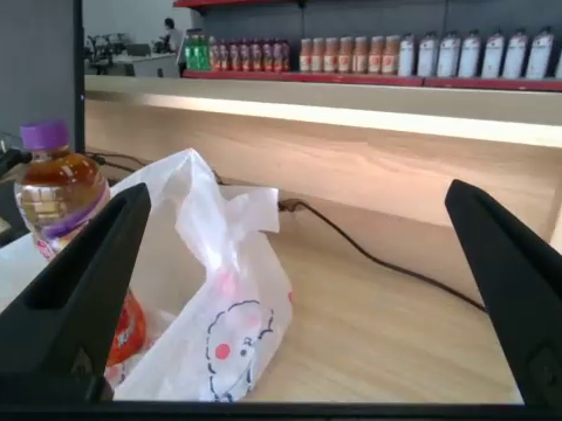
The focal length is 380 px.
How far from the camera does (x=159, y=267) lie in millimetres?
343

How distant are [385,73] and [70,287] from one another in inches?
73.12

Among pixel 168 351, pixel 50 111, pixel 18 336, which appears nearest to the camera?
pixel 18 336

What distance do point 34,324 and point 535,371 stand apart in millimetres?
101

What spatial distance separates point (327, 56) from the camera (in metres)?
1.840

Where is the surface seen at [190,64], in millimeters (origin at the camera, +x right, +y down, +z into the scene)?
(-498, -795, 2067)

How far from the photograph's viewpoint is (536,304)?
0.268 feet

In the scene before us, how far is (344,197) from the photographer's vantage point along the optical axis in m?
0.549

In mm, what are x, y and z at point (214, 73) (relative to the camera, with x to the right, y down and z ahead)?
(-362, -746, 2062)

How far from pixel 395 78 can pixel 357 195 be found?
135.0 centimetres

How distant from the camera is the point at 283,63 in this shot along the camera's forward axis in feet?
6.441

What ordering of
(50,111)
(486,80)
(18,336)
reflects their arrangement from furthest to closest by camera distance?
(486,80)
(50,111)
(18,336)

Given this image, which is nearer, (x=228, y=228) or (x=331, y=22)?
(x=228, y=228)

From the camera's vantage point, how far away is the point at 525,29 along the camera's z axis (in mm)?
1470

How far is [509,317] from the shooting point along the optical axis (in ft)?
0.298

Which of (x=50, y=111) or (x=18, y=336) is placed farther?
(x=50, y=111)

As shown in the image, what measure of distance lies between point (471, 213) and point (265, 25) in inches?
88.18

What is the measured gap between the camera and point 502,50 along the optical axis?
4.915 feet

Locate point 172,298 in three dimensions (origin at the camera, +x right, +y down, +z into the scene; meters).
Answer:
(-0.098, 0.080, 0.339)

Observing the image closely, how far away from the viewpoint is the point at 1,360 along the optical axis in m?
0.062

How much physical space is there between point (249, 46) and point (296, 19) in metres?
0.291

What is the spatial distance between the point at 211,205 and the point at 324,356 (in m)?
0.146

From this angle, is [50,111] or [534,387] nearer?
[534,387]
